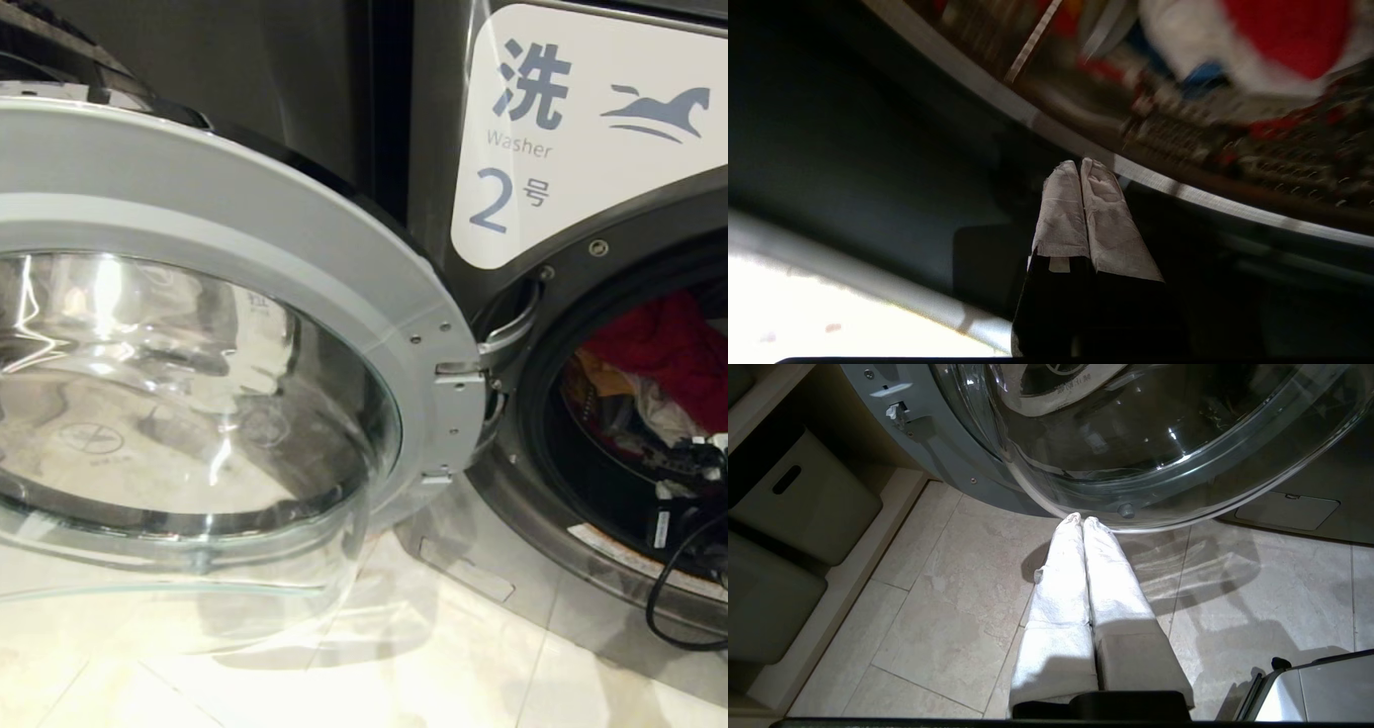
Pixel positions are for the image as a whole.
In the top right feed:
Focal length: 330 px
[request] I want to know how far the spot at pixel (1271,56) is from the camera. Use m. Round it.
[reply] ~0.24 m
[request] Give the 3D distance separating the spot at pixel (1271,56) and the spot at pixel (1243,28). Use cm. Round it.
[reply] ~3 cm
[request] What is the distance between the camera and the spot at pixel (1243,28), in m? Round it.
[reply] ~0.24 m
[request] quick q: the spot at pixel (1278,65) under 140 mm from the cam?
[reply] no
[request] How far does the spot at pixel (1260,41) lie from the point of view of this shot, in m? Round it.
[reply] ~0.24 m
